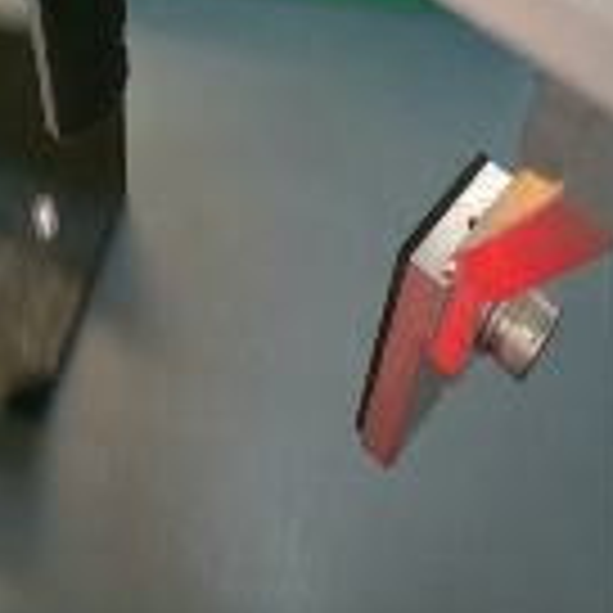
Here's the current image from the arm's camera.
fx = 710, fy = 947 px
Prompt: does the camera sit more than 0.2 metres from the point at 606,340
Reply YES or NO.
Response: YES

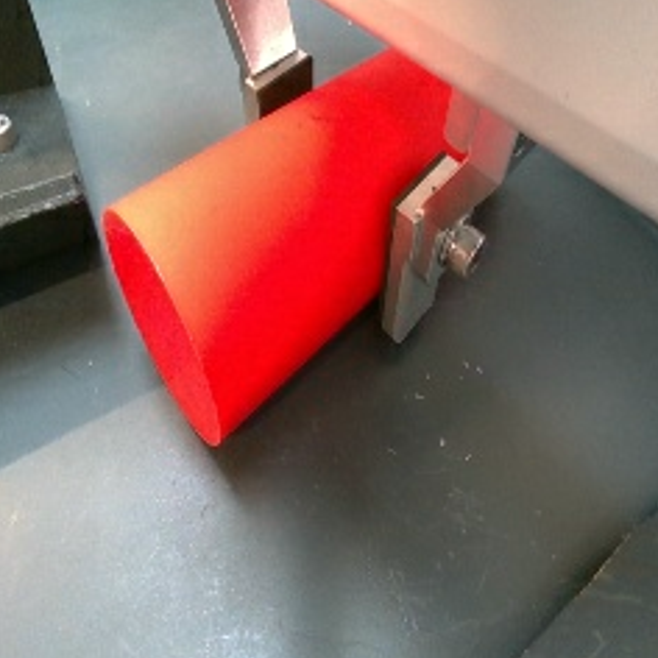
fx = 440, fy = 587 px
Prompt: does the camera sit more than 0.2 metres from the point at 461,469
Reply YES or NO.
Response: NO

